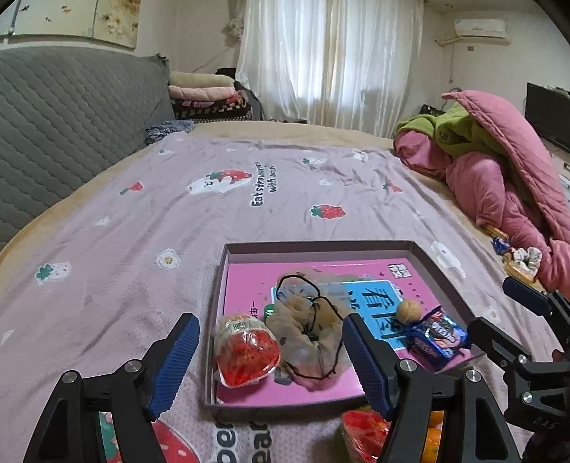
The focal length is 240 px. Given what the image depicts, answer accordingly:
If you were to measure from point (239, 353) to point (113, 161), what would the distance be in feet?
3.237

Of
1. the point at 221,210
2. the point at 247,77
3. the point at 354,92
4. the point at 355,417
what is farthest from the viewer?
the point at 354,92

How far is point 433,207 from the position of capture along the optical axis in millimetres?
555

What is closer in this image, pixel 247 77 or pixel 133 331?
pixel 133 331

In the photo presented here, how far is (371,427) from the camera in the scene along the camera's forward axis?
0.363 ft

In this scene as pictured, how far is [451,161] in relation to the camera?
77.3 centimetres

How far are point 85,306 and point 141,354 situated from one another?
113mm

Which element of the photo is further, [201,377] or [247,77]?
[247,77]

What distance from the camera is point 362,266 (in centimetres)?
34.2

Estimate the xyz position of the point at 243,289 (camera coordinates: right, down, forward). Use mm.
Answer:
(-52, 72, 293)

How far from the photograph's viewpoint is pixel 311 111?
250.8 cm

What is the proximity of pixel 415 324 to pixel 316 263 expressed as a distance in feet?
0.541

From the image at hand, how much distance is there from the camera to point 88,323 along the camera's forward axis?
0.203m

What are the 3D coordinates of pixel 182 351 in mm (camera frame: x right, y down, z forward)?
(-42, 49, 85)

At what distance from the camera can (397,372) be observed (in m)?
0.068

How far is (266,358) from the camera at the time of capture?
171 millimetres

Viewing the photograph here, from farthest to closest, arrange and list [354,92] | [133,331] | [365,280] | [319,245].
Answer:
[354,92] > [319,245] > [365,280] > [133,331]

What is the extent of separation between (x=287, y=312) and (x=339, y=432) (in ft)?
0.406

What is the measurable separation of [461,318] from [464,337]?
0.176 feet

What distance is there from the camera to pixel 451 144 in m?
0.734

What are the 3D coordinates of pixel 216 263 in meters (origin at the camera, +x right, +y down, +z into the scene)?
(-0.095, 0.044, 0.326)

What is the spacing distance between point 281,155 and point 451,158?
677 millimetres

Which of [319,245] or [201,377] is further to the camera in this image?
[319,245]
